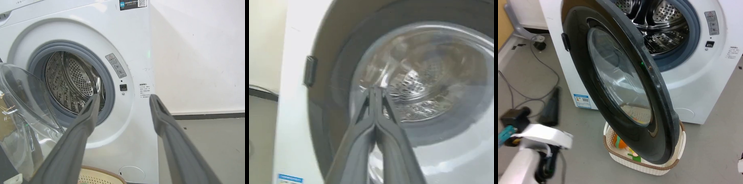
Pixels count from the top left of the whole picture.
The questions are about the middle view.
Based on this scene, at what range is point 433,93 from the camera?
1.586ft

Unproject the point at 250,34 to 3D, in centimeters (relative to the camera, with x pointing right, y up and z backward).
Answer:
(-57.0, 27.2, -93.1)

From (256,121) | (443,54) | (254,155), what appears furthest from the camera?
(256,121)

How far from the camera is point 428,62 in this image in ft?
1.447

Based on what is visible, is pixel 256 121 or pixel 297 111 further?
pixel 256 121

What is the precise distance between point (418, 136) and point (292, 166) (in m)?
0.344

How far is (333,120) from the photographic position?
431 millimetres

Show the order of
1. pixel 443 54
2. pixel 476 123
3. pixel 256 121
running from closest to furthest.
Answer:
pixel 443 54
pixel 476 123
pixel 256 121

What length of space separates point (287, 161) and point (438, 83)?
43.7cm

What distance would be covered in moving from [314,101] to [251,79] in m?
0.803

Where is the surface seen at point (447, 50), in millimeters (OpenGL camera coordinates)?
(162, 89, -414)

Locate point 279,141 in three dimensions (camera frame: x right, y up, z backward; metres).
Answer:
(-0.226, -0.121, -0.503)

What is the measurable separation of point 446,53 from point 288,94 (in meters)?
0.356

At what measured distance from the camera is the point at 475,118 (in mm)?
476

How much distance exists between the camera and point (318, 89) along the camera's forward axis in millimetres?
405

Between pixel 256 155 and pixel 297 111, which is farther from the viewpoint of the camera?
pixel 256 155

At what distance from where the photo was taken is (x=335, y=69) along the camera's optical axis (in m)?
0.391

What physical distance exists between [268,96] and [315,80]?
0.811 m

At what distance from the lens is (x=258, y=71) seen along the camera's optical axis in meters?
1.017

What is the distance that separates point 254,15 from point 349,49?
30.01 inches

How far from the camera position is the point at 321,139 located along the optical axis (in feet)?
1.471

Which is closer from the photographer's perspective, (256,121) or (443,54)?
(443,54)

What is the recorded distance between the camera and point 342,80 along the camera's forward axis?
15.96 inches
